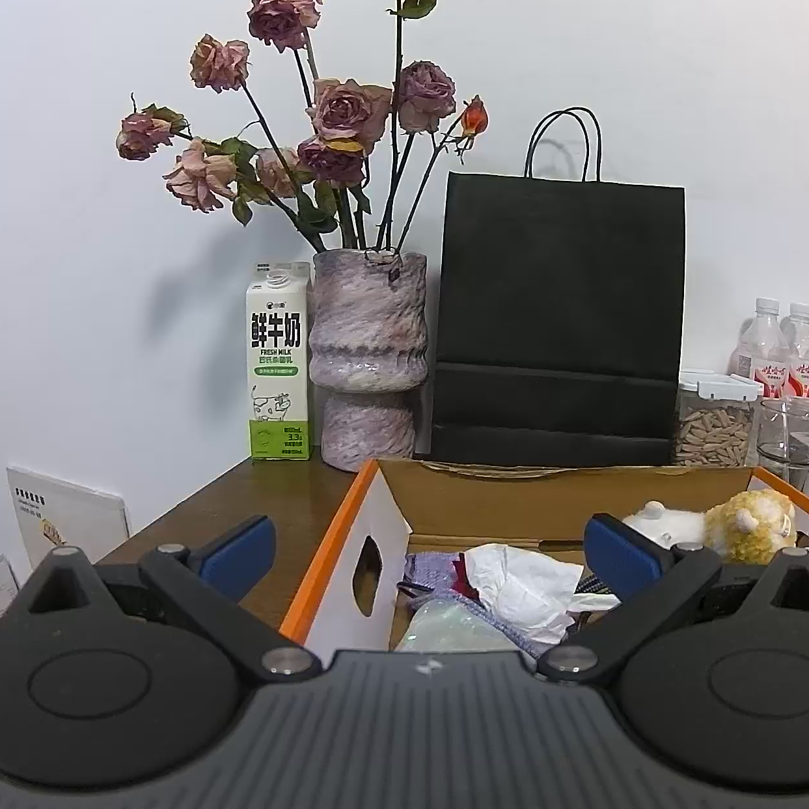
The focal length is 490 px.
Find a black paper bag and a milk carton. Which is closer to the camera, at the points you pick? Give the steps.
Black paper bag: at (563, 278), depth ≈ 47.4 cm
Milk carton: at (277, 299), depth ≈ 53.5 cm
Comparison: 47.4 < 53.5
Answer: black paper bag
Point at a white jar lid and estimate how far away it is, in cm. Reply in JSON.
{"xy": [714, 387], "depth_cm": 45.9}
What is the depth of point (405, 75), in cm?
38.4
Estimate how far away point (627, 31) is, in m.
0.487
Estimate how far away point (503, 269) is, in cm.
48.1
